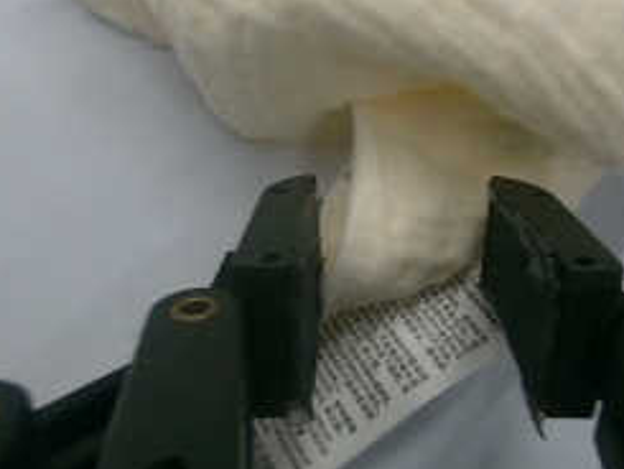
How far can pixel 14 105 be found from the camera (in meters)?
0.14

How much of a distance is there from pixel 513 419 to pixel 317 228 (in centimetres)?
6.0

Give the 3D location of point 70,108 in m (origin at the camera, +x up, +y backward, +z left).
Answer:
(0.030, -0.136, 0.057)

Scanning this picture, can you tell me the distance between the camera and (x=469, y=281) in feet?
0.32

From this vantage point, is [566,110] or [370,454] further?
[370,454]

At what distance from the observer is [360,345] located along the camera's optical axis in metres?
0.09

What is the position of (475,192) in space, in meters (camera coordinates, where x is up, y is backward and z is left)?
(0.007, -0.095, -0.029)

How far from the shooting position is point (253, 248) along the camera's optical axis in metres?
0.08

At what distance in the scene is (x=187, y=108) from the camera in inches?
5.52

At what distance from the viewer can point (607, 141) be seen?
8.4cm

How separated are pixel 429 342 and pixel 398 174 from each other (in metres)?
0.03

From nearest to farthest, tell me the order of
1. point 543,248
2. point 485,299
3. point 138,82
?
point 543,248
point 485,299
point 138,82

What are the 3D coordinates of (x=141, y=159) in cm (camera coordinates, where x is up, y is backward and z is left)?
(1.7, -13.2, 3.9)

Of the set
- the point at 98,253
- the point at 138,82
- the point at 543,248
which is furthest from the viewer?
the point at 138,82

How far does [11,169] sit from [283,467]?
3.51 inches

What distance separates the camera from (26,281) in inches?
4.56

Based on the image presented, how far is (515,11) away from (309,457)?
74mm

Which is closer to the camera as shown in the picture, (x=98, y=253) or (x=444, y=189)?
(x=444, y=189)

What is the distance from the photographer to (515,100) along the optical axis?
0.08 metres

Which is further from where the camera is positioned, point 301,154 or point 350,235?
point 301,154

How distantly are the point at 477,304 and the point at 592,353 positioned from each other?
26 mm

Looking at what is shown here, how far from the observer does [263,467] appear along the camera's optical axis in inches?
3.39

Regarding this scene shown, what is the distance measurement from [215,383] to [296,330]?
0.67 inches
